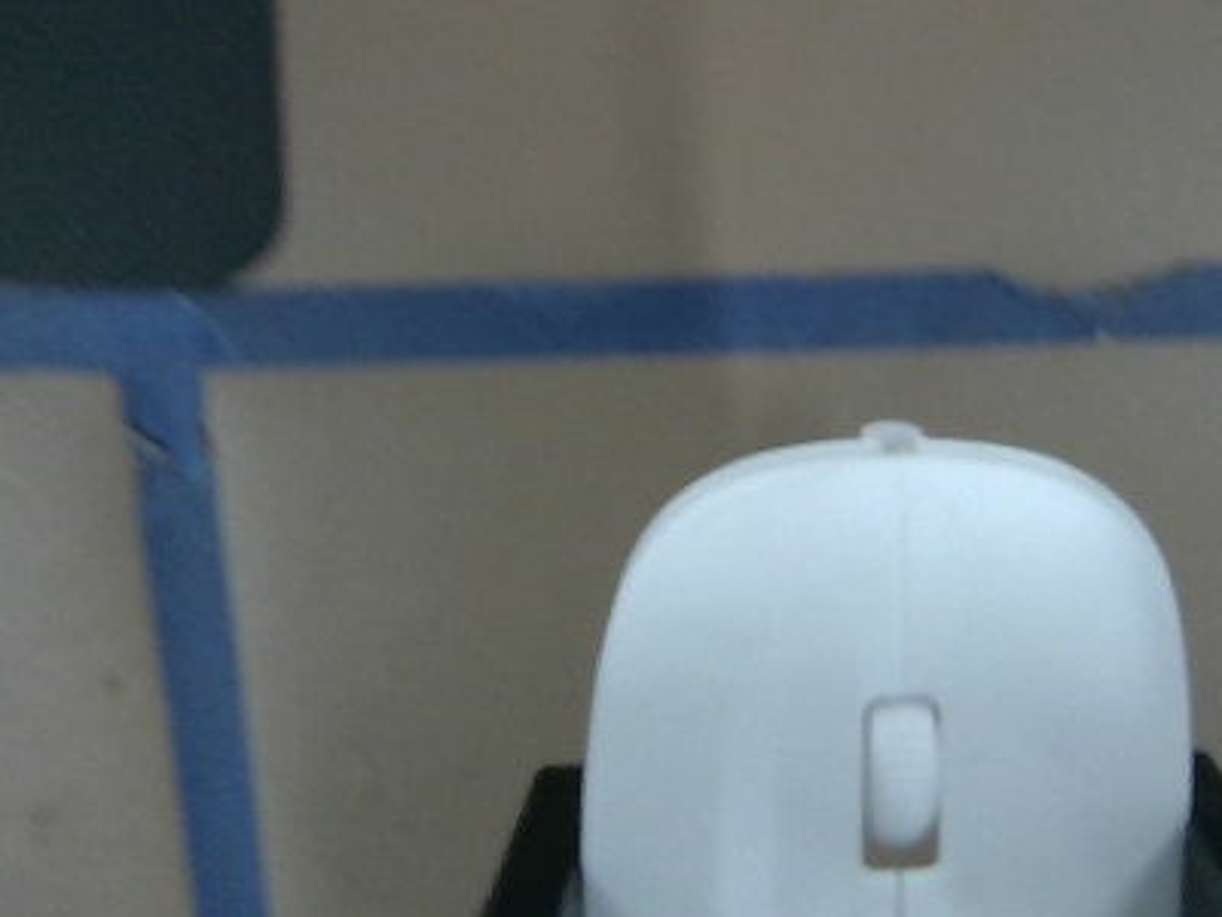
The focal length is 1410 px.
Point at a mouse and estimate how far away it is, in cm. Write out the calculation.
Pixel: (890, 768)
Edges: (591, 736), (1189, 736)
Size in the image = 1189 − 591 = 598 px
Physical size ≈ 5.5 cm
Depth = focal length × physical size / size in the image = 1410 × 5.5 / 598 = 13.0 cm
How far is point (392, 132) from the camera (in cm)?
16.5
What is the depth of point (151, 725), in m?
0.181
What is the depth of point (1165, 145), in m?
0.174
